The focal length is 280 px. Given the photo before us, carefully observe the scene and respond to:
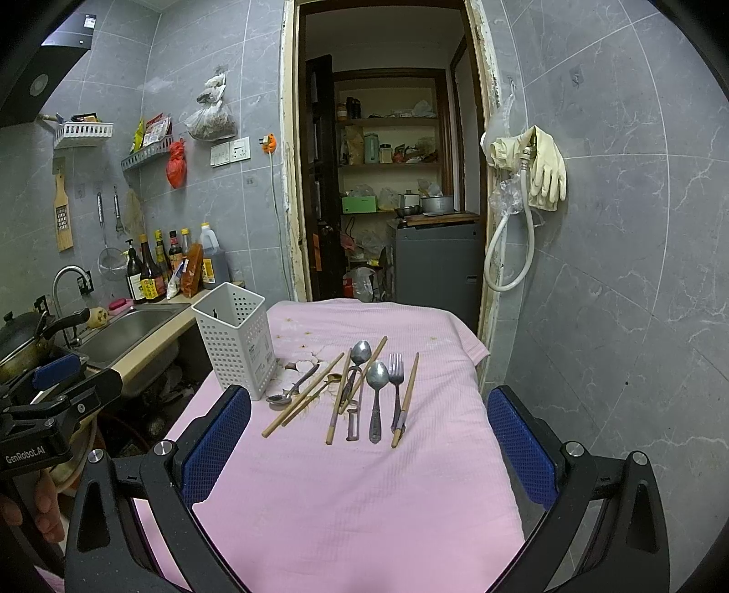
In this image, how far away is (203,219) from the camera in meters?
0.927

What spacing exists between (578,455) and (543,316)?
0.872 metres

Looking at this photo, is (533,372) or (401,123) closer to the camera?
(533,372)

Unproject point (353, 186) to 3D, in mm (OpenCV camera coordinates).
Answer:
(-100, -969, 2097)

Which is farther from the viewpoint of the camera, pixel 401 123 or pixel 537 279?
pixel 401 123

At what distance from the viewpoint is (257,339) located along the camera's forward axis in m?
0.420

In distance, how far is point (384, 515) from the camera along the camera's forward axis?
234mm

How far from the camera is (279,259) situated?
3.211 feet

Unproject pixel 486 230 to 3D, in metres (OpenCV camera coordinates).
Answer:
(0.432, -0.276, 0.913)

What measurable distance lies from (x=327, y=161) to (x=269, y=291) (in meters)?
1.039

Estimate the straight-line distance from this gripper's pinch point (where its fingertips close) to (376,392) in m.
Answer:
0.319

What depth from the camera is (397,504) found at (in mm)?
246

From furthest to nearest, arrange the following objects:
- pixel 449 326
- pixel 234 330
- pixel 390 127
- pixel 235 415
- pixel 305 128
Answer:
pixel 390 127
pixel 305 128
pixel 449 326
pixel 234 330
pixel 235 415

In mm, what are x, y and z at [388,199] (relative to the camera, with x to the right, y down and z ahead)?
(173, -849, 2081)

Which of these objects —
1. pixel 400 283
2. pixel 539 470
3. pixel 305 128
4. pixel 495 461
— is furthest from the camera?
pixel 400 283

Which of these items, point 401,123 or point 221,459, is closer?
point 221,459

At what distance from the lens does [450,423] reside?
1.153ft

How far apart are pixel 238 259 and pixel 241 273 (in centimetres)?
5.7

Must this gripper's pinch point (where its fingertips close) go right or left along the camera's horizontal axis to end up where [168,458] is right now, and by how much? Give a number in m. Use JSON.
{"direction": "left", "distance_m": 0.059}

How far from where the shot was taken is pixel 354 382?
458mm

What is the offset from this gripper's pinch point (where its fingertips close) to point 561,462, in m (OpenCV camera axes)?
(0.054, 0.007, -0.074)

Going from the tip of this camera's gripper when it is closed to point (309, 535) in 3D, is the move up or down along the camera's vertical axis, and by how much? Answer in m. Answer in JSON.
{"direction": "down", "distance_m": 0.194}

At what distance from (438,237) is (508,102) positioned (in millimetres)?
713

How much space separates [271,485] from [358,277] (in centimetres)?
173.7

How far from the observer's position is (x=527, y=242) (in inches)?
33.19

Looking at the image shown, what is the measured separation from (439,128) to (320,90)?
93.6cm

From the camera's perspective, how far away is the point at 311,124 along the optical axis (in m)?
1.449
